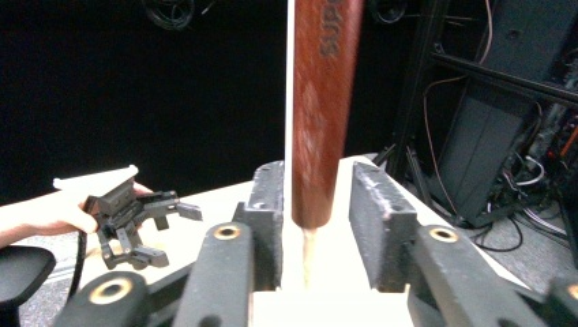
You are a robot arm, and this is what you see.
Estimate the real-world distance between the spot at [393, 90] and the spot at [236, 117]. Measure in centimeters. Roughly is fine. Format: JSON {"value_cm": 75}
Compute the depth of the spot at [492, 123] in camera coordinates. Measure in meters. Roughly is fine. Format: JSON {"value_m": 1.13}
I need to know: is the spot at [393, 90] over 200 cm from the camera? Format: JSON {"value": false}
